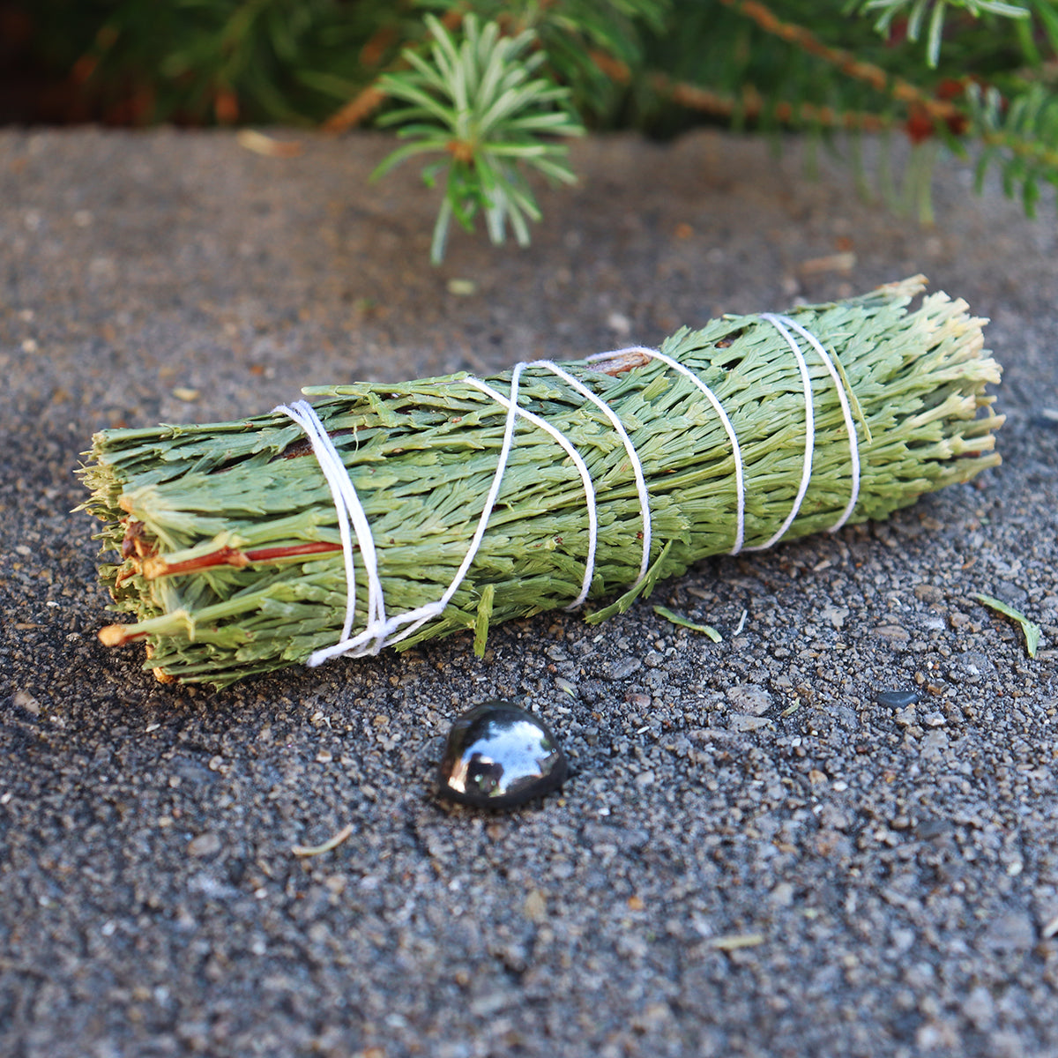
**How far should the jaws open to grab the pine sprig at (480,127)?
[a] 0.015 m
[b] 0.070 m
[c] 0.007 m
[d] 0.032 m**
d

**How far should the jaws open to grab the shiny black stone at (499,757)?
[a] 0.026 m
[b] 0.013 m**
b

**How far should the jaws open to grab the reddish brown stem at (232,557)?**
0.002 m.

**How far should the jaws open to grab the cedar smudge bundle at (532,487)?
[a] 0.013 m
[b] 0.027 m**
b

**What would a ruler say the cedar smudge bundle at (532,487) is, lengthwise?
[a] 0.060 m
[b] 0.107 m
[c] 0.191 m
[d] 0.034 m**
b

